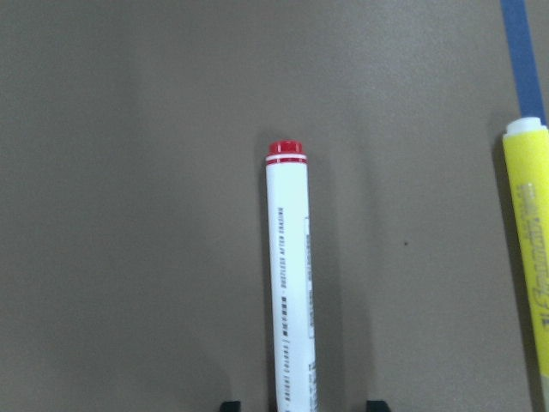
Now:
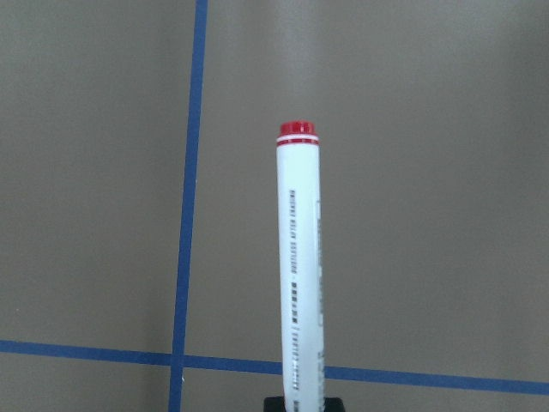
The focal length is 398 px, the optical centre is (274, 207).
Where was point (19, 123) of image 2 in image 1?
out of view
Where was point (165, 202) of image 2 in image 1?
out of view
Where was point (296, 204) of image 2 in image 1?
moved
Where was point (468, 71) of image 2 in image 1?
out of view
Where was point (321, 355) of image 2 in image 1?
moved
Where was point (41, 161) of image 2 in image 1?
out of view
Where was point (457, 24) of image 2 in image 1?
out of view
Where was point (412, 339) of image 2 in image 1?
out of view
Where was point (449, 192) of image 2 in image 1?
[79, 151]
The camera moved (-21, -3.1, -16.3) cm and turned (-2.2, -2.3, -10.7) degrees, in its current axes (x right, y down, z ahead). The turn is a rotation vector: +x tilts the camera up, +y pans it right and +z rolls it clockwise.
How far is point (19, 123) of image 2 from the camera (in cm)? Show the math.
Same point in image 1: out of view, so can't triangulate
Depth by eye ≈ 34.0 cm
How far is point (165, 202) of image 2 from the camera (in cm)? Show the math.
Same point in image 1: out of view, so can't triangulate
Depth by eye ≈ 33.5 cm
